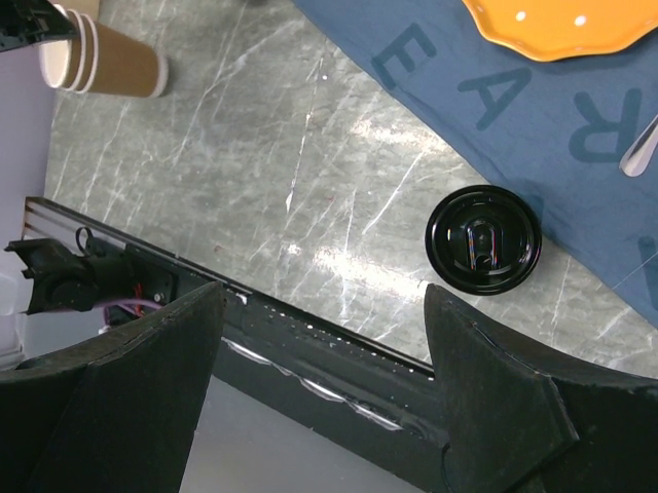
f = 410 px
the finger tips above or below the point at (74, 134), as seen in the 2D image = below
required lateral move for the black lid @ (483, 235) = right
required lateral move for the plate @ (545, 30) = right
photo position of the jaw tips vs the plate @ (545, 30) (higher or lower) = lower
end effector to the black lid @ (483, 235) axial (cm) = 14
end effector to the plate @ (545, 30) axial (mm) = 266
